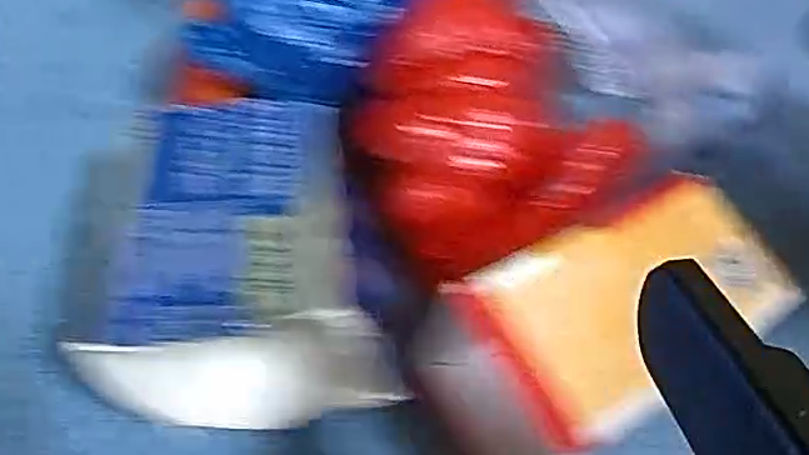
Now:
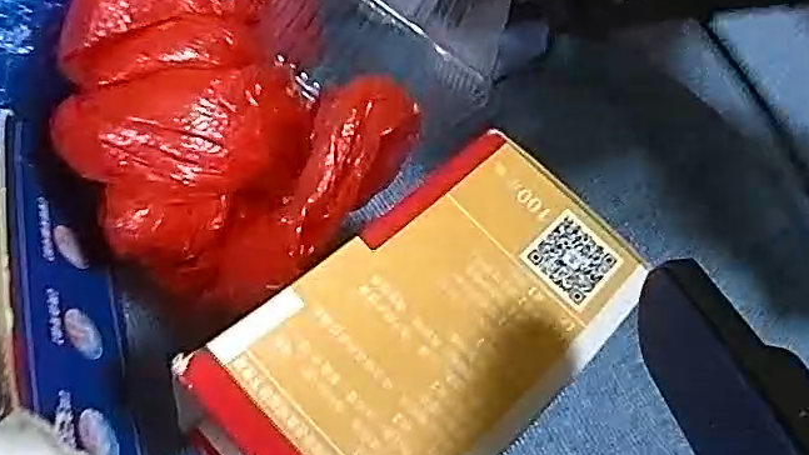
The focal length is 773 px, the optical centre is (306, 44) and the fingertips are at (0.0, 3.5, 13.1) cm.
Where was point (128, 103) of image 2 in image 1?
[430, 108]
